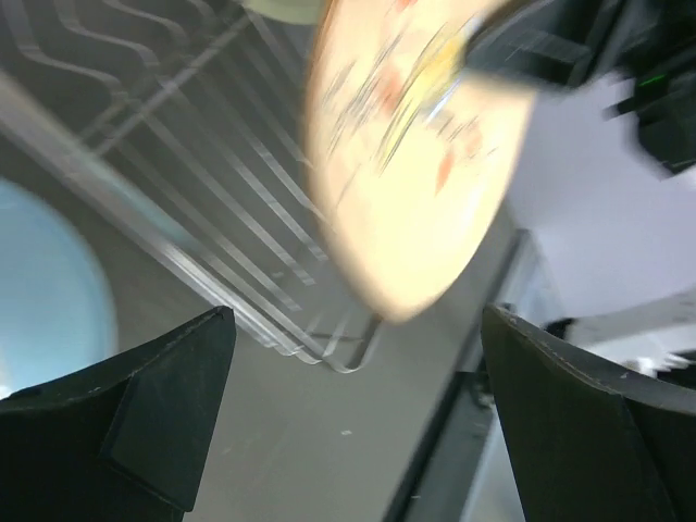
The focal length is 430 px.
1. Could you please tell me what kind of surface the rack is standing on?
A plain grey surface
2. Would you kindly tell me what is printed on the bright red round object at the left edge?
The round object at the left edge is actually light blue, not red, and no print can be seen on it.
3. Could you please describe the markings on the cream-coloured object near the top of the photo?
It has blurry orange-red and yellow patches along with some thin dark streaks.
4. Quick one: pixel x=665, y=331 nearer the lens than the white-and-light-blue plate at x=44, y=299? Answer yes or no.
no
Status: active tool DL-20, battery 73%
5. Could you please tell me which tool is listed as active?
DL-20
6. Depth estimate for pixel x=276, y=389, please.
about 38.7 cm
7. Pixel x=59, y=336 vs pixel x=207, y=158, which is nearer the lens?
pixel x=59, y=336
